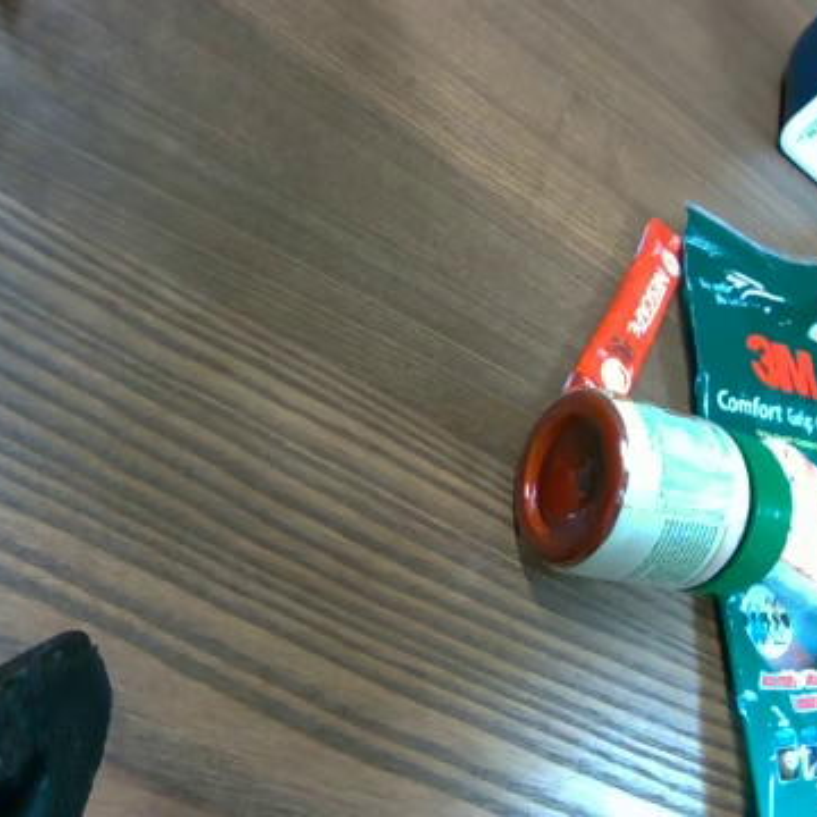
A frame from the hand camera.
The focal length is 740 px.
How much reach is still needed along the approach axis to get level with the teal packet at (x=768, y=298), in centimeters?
around 31.7 cm
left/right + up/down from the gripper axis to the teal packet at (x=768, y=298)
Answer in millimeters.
right by 151 mm / down by 49 mm
